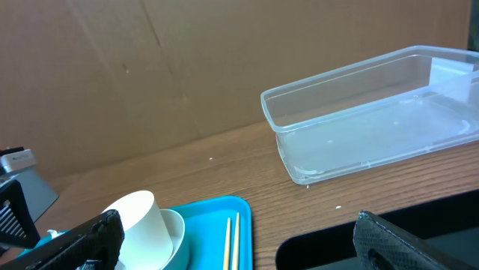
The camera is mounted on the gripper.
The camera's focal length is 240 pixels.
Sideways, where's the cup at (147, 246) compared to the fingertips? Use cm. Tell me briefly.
It comes to 10.4 cm left.
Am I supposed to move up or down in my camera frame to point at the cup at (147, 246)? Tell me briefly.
Down, in its own frame.
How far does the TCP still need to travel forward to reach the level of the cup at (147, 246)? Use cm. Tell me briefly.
Something like 12.6 cm.
